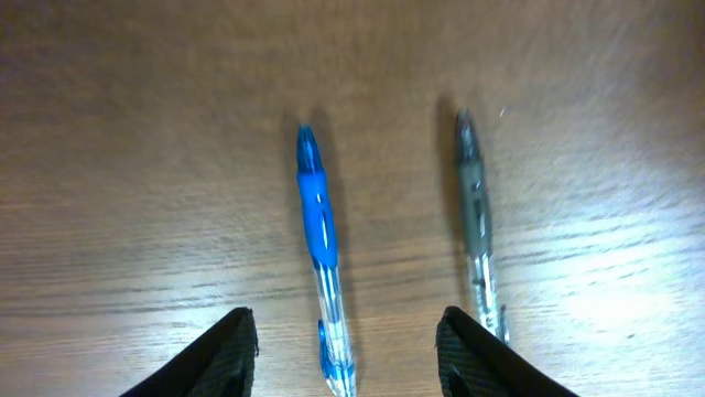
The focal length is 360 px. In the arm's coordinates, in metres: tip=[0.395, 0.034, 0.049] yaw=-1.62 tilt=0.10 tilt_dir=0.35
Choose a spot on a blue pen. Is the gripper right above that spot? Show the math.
Blue pen: pixel (321, 254)
Going straight down, the gripper lands at: (357, 229)
Gap right in the picture ≈ -0.014 m
Gap up in the picture ≈ -0.006 m
Picture right, in the arm's axes = (cos(yaw), sin(yaw)) = (cos(-1.62), sin(-1.62)) = (-0.049, -0.999)
Picture up, in the arm's axes = (-sin(yaw), cos(yaw)) = (0.999, -0.049)
Move = gap right × picture right + gap up × picture up = -0.014 × (-0.049, -0.999) + (-0.006) × (0.999, -0.049) = (-0.005, 0.014) m
Target = tip + move = (0.395, 0.034) + (-0.005, 0.014) = (0.390, 0.048) m
Length of the move = √((-0.005)² + 0.014²) = 0.015 m
Lined up (within 0.02 m)? 0.015 < 0.02, so yes
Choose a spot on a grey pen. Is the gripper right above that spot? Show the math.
Grey pen: pixel (477, 225)
Going straight down, the gripper lands at: (357, 229)
Gap right in the picture ≈ 0.047 m
Gap up in the picture ≈ 0.007 m
Picture right, in the arm's axes = (cos(yaw), sin(yaw)) = (cos(-1.62), sin(-1.62)) = (-0.049, -0.999)
Picture up, in the arm's axes = (-sin(yaw), cos(yaw)) = (0.999, -0.049)
Move = gap right × picture right + gap up × picture up = 0.047 × (-0.049, -0.999) + 0.007 × (0.999, -0.049) = (0.005, -0.047) m
Target = tip + move = (0.395, 0.034) + (0.005, -0.047) = (0.400, -0.013) m
Length of the move = √(0.005² + (-0.047)²) = 0.047 m
Lined up (within 0.02 m)? 0.047 ≥ 0.02, so no
